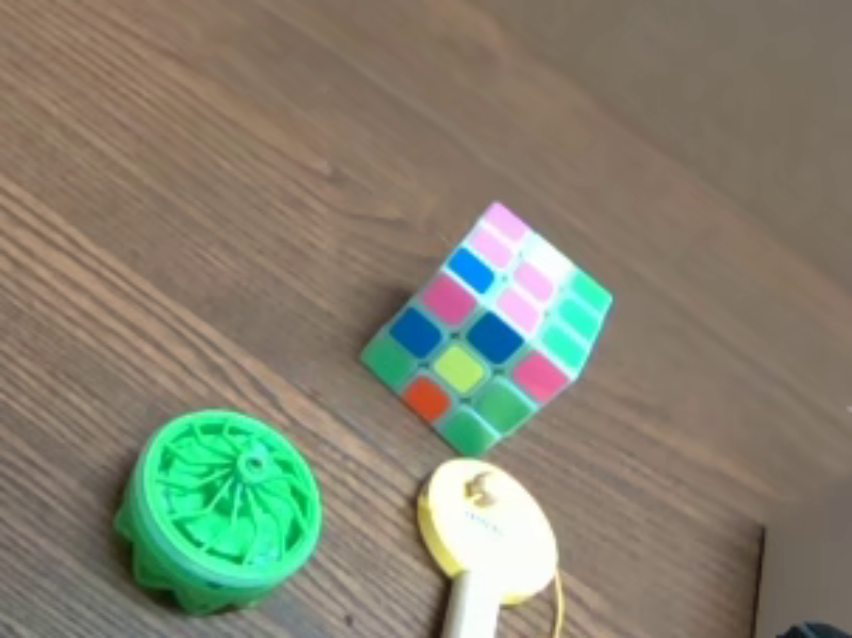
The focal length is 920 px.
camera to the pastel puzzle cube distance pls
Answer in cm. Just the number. 30
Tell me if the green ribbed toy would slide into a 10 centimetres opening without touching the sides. Yes
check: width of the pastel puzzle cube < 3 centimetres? No
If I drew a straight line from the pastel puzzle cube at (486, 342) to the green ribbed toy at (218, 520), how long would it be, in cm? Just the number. 11
